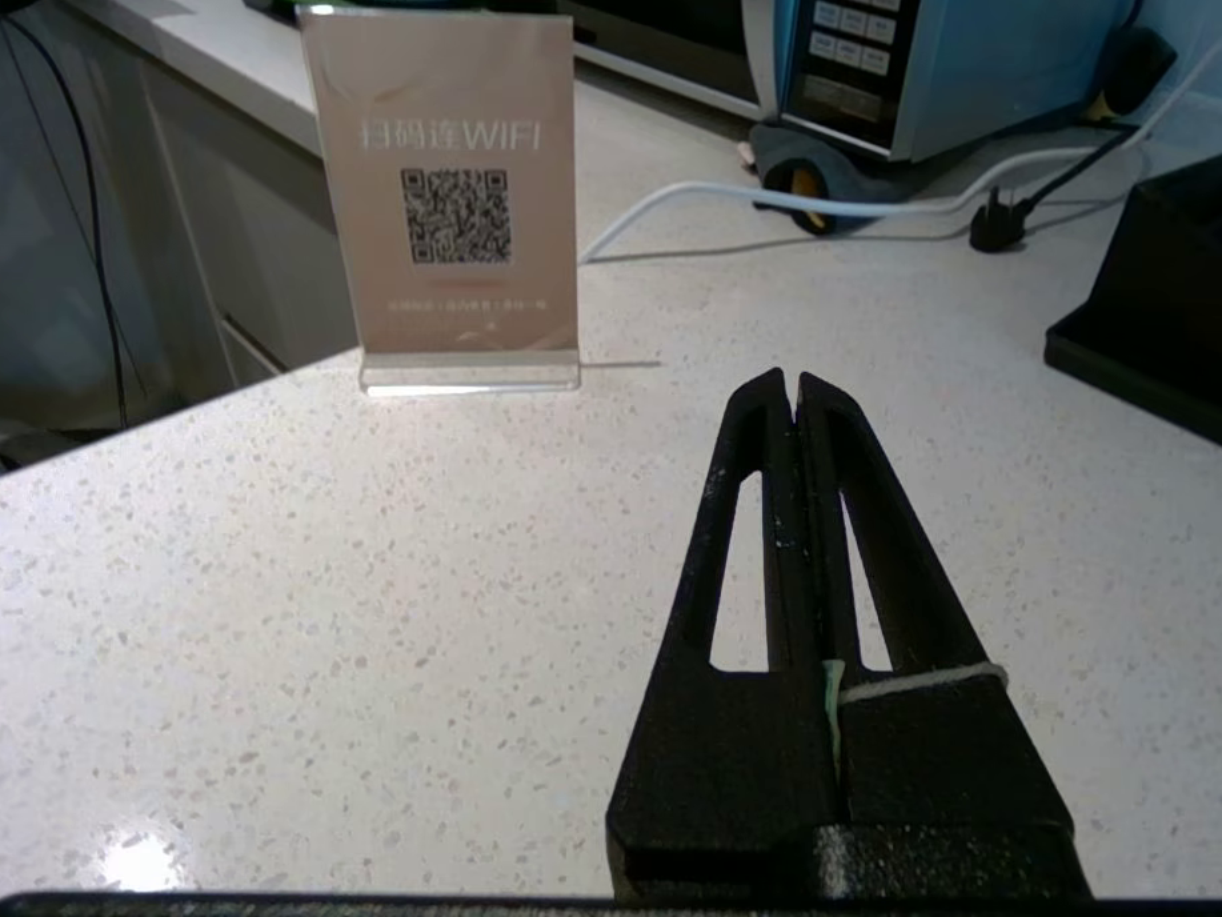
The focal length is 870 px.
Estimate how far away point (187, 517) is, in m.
0.326
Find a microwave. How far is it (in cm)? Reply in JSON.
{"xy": [902, 55], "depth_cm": 55.5}
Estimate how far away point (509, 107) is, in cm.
34.6
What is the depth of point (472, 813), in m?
0.248
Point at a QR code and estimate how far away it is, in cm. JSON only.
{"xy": [452, 199], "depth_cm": 36.6}
